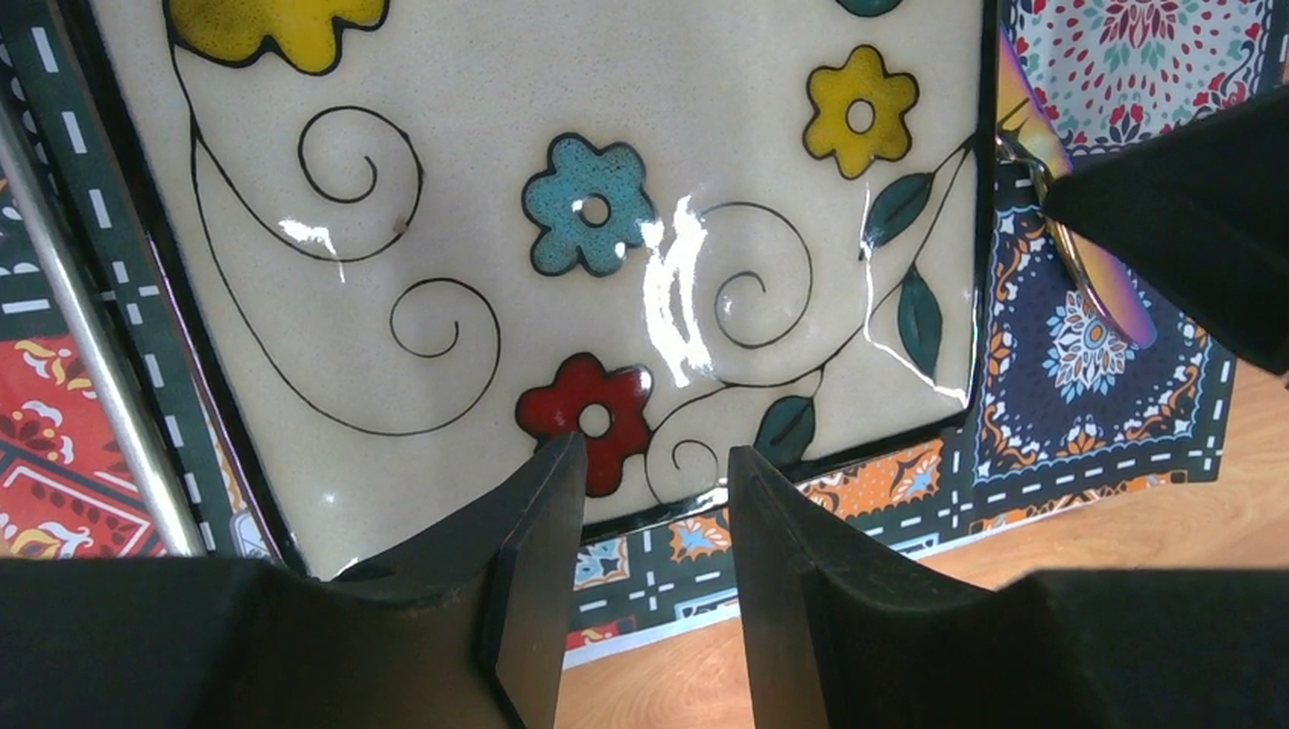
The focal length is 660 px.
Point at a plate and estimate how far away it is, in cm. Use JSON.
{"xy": [561, 216], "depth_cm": 16.7}
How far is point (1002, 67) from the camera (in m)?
0.20
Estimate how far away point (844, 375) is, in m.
0.20
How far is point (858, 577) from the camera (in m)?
0.07
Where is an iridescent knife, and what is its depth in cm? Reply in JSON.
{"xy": [1031, 148], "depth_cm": 21.0}
